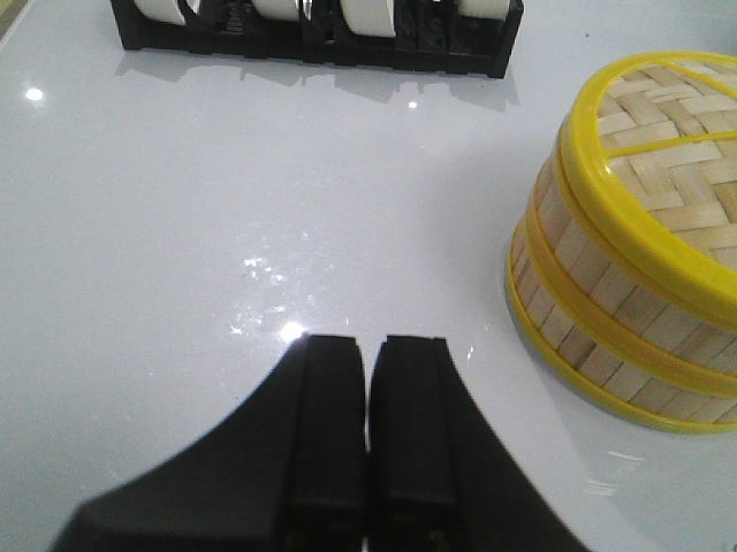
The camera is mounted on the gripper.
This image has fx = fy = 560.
<question>For this image, determine the depth of pixel (651, 224).</question>
<answer>29.2 cm</answer>
<question>Estimate the distance between the camera and pixel (180, 133).</question>
<answer>52.1 cm</answer>
<question>Along the viewing direction, how far away is pixel (71, 393)?</question>
<answer>36.0 cm</answer>
<question>Say the depth of pixel (472, 211).</question>
<answer>49.1 cm</answer>
<question>How far from the camera would you say pixel (8, 321) is?</question>
<answer>38.8 cm</answer>
<question>Find the distance between pixel (720, 420) and the camera.</question>
<answer>36.1 cm</answer>
